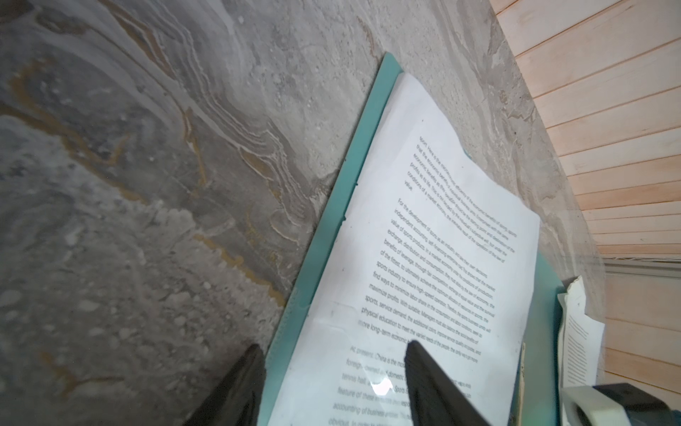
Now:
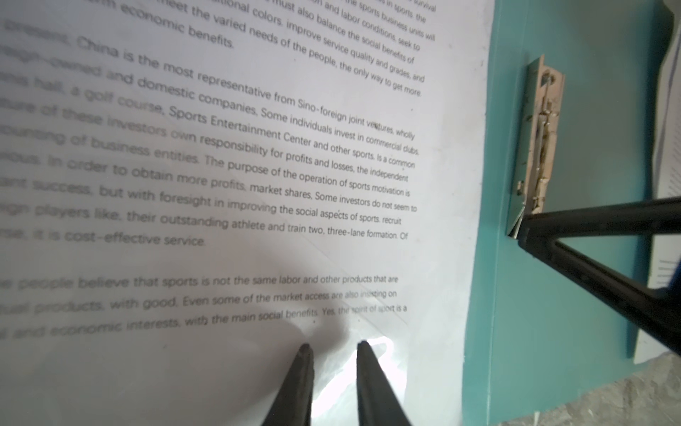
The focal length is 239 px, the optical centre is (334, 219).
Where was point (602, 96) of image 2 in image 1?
[546, 324]
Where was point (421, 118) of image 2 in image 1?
[484, 347]
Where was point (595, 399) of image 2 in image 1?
out of view
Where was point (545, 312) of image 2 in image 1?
out of view
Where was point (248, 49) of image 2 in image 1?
[438, 321]
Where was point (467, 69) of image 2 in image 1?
[501, 318]
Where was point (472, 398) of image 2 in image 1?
out of view
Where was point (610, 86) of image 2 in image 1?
[549, 318]
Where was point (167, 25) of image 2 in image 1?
[419, 314]
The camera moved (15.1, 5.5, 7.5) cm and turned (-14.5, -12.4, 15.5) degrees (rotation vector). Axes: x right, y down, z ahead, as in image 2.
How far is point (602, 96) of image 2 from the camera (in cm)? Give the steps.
Match in image 1: (546, 324)
Lens distortion: small, but non-square pixels can throw off triangulation
Depth by eye ≈ 17.9 cm
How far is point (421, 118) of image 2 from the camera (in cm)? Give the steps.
Match in image 1: (484, 347)
Lens distortion: small, but non-square pixels can throw off triangulation
Depth by eye ≈ 11.4 cm
